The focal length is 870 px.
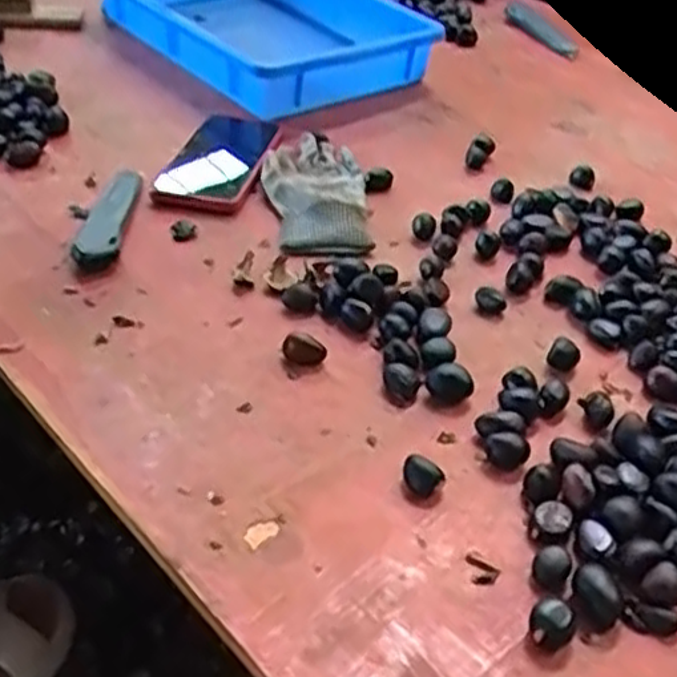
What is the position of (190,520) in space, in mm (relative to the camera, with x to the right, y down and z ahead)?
(-81, 99, 472)

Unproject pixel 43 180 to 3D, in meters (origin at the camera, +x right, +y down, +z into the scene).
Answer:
(-0.256, -0.137, 0.748)

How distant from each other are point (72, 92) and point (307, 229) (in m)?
0.35

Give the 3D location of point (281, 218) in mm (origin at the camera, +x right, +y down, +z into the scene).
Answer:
(-48, -100, 720)

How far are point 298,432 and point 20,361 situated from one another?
0.625 feet

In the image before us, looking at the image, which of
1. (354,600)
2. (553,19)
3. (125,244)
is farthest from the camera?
(553,19)

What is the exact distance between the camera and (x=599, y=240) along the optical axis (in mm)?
707

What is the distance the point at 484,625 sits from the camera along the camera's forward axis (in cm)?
43.2

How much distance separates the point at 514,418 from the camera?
1.740ft

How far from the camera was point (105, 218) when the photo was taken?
68.5cm

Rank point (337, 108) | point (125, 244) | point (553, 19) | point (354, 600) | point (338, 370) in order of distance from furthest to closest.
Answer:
point (553, 19) → point (337, 108) → point (125, 244) → point (338, 370) → point (354, 600)

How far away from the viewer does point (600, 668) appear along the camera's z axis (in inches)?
16.37

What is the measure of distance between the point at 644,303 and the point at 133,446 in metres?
0.38

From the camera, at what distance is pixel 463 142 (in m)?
0.87

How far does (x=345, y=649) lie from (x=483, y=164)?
1.748ft

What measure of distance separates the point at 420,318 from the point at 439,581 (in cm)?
21.1

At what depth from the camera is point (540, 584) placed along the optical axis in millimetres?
450

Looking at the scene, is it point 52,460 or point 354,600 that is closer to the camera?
point 354,600

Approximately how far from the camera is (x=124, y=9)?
1.04 meters

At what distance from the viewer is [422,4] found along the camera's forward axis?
3.763ft

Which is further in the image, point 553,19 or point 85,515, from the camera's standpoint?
point 553,19

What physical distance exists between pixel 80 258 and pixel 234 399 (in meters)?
0.19

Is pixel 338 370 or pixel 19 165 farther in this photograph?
pixel 19 165
